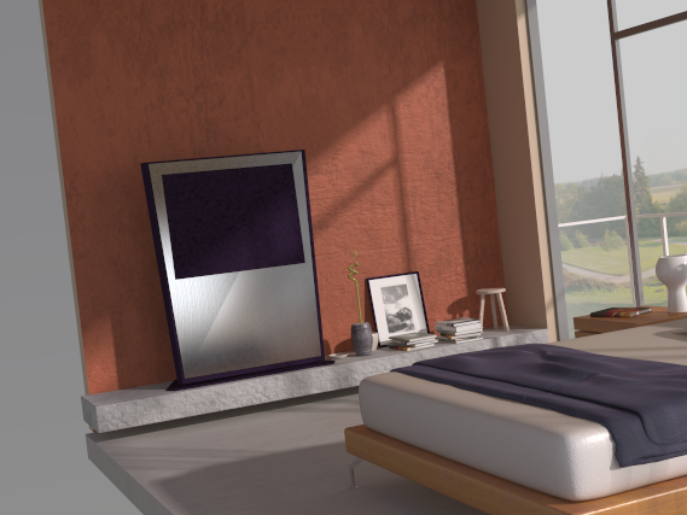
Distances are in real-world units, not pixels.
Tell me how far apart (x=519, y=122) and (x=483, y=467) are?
4.75 metres

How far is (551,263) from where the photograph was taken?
8450 mm

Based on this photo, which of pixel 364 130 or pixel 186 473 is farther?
pixel 364 130

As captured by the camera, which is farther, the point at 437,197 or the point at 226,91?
the point at 437,197

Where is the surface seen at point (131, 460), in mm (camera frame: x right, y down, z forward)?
(-1304, 1245, 6614)

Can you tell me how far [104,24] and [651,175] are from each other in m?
18.8

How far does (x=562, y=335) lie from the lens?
27.8 feet

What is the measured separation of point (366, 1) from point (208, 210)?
224 centimetres

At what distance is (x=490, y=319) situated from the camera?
29.3ft

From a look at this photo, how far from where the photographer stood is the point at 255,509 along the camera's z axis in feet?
17.1

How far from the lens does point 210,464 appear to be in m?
6.25

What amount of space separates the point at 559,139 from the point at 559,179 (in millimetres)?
928

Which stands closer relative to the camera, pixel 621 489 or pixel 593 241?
pixel 621 489

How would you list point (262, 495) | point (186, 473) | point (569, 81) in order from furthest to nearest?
point (569, 81) → point (186, 473) → point (262, 495)

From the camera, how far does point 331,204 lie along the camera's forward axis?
27.4 ft

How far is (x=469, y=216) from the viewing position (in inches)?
348

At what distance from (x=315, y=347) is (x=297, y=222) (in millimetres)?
921

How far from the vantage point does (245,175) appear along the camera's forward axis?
7661 millimetres

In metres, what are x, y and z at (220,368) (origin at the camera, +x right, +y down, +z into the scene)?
(-0.86, 0.78, 7.51)

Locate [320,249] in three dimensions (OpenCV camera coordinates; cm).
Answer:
(-18, -7, 832)

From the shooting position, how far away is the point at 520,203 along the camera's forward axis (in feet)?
28.2

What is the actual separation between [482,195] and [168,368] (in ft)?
9.69

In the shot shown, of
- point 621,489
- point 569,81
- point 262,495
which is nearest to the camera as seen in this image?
point 621,489
